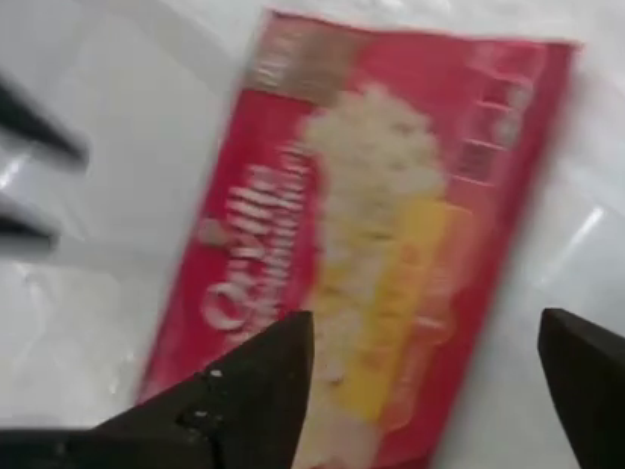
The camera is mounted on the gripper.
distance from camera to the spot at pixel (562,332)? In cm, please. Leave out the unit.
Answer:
8.8
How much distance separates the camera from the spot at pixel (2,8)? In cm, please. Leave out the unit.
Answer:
31.3
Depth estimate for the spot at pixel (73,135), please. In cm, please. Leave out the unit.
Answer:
24.9
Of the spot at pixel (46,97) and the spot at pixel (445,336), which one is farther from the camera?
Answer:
spot at pixel (46,97)
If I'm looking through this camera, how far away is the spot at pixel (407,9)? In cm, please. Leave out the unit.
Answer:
15.5
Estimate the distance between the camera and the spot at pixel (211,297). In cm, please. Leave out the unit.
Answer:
17.8
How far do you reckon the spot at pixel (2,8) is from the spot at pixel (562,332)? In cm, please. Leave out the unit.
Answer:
35.3
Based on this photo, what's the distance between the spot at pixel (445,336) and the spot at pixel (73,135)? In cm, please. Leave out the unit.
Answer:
20.5
